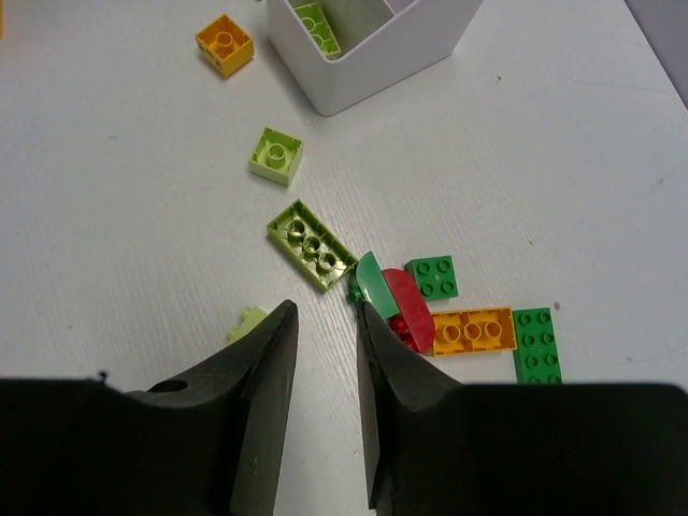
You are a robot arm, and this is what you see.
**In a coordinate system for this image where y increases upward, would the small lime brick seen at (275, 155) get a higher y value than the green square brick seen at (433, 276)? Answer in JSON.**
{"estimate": "yes"}

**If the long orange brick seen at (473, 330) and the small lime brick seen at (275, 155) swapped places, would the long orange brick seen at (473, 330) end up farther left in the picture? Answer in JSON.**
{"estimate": "yes"}

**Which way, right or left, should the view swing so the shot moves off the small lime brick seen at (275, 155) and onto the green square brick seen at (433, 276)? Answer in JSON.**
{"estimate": "right"}

